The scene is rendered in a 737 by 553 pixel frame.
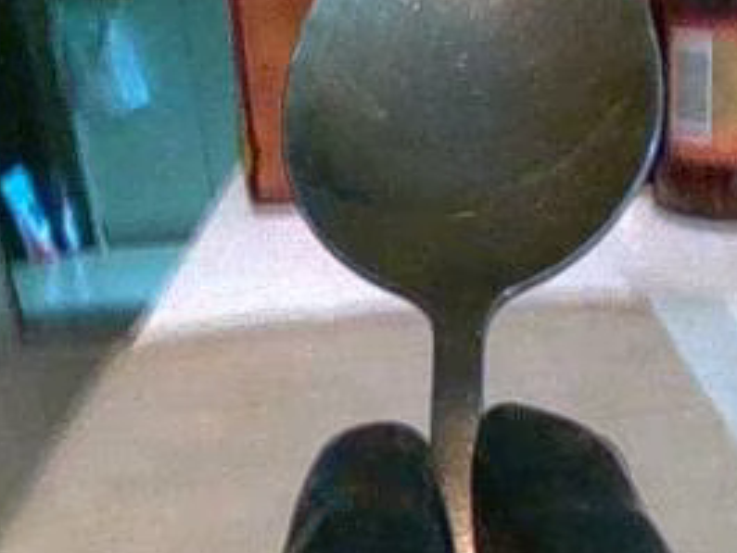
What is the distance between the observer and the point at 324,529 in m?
0.080

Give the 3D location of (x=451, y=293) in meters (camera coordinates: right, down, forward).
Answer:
(0.009, 0.002, 0.124)

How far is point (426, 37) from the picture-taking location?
12.7cm

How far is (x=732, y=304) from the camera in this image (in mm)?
334

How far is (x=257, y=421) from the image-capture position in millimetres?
291

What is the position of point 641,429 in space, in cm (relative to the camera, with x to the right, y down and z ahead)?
(6.5, 3.7, 26.7)

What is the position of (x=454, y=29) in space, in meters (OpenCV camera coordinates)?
(0.009, -0.027, 0.127)

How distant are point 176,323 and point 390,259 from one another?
247 mm

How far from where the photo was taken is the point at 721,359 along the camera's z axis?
298 mm

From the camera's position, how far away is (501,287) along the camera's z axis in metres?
0.123

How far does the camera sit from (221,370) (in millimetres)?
324

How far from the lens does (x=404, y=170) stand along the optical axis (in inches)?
4.97

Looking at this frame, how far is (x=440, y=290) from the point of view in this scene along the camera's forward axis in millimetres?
125
